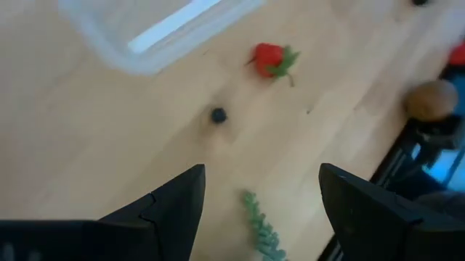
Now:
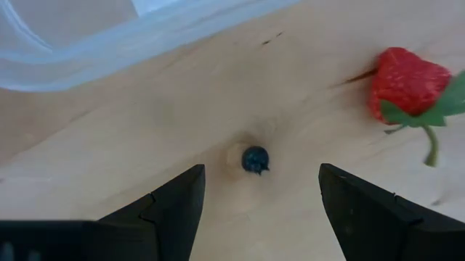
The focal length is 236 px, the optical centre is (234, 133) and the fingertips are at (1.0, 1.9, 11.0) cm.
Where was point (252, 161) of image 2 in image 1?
[218, 115]
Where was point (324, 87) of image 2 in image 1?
[236, 69]
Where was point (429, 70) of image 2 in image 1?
[275, 48]
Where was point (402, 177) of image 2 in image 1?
[287, 102]
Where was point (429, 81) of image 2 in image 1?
[277, 51]
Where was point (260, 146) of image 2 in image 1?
[219, 107]
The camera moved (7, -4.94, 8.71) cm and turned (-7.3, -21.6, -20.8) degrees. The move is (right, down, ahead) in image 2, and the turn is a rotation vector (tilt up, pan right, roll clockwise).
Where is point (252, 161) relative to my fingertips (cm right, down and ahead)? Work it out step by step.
Match in image 1: (218, 115)
Lens distortion: small
Corrected for the turn = (218, 115) rotated by (7.3, 21.6, 20.8) degrees = (322, 95)
Parallax in x = 322 - 252 = 70 px
Pixels from centre = 322 - 234 = 88 px
Depth = (focal length * move right - pixels from centre * move ahead) / parallax = (236 * 7 - 88 * 8.71) / 70 = (1652 - 766.48) / 70 = 885.52 / 70 = 12.7 cm
Right of the camera = (x - centre x) * depth / focal length = (252 - 234) * 12.7 / 236 = 1.0 cm
Down from the camera = (y - centre y) * depth / focal length = (161 - 133) * 12.7 / 236 = 1.5 cm
From the fingertips = (right, down, depth) - fingertips = (1.0, 1.5, 12.7) - (1.0, 1.9, 11.0) = (0.0, -0.4, 1.7) cm
Between the fingers? no
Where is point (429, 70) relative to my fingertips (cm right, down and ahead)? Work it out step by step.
Match in image 1: (275, 48)
Lens distortion: small
Corrected for the turn = (275, 48) rotated by (7.3, 21.6, 20.8) degrees = (426, 37)
Parallax in y = 37 - 70 = -33 px
Pixels from centre = 37 - 133 = -96 px
Depth = (focal length * move down - pixels from centre * move ahead) / parallax = (236 * (-4.94) - (-96) * 8.71) / (-33) = (-1165.84 - (-836.16)) / (-33) = -329.68 / (-33) = 10.0 cm
Right of the camera = (x - centre x) * depth / focal length = (429 - 234) * 10.0 / 236 = 8.3 cm
Down from the camera = (y - centre y) * depth / focal length = (70 - 133) * 10.0 / 236 = -2.7 cm
From the fingertips = (right, down, depth) - fingertips = (8.3, -2.7, 10.0) - (1.0, 1.9, 11.0) = (7.3, -4.6, -1.0) cm
Between the fingers? no
